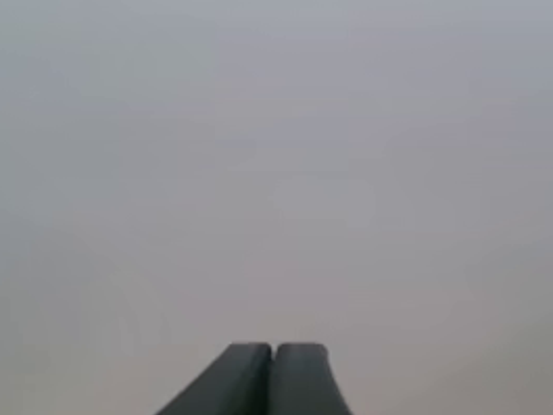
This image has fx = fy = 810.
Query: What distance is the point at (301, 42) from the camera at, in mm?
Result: ~505 mm
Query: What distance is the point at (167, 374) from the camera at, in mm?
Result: ~632 mm
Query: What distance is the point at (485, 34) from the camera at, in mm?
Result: ~501 mm
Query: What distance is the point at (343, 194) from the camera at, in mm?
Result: ~557 mm
